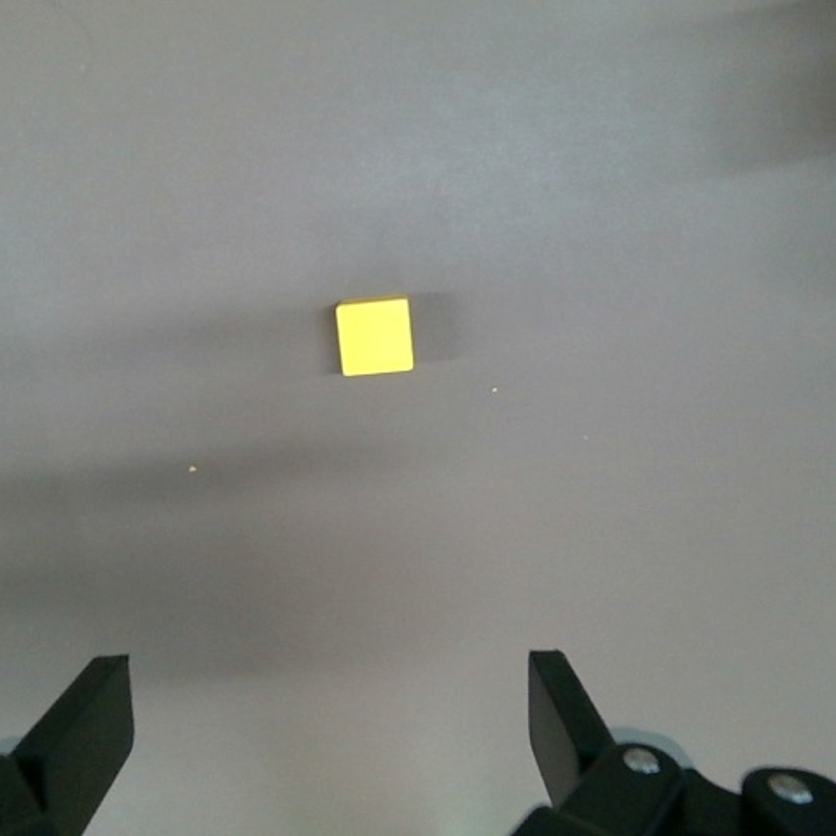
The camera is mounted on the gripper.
Q: Align with the small bright yellow block: left or right? Tell me briefly.
A: From what I can see, right.
Q: Along the approach direction, how far must the gripper still advance to reach the small bright yellow block? Tell me briefly.
A: About 12.3 inches along the axis.
Q: wrist camera: gripper needs up or down to point at the small bright yellow block? Tell me briefly.
A: Up, as the camera sees it.
